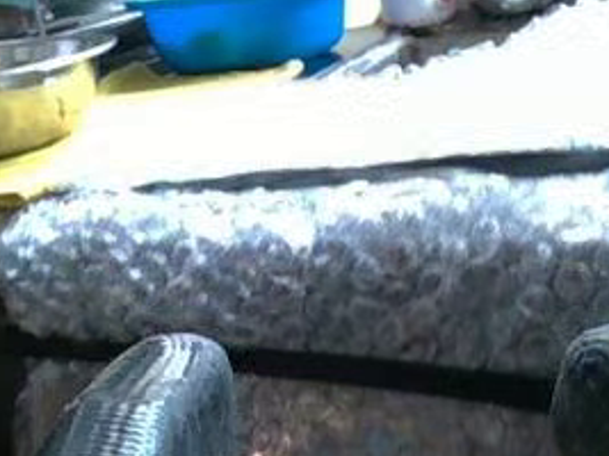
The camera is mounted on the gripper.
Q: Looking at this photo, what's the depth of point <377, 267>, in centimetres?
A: 25.3 cm
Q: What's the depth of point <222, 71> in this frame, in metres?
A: 0.635 m
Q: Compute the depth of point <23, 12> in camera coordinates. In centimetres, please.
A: 73.0 cm
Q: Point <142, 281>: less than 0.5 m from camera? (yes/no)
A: yes
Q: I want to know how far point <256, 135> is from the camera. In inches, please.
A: 12.5 in
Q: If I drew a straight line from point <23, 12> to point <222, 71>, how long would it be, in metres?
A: 0.195 m
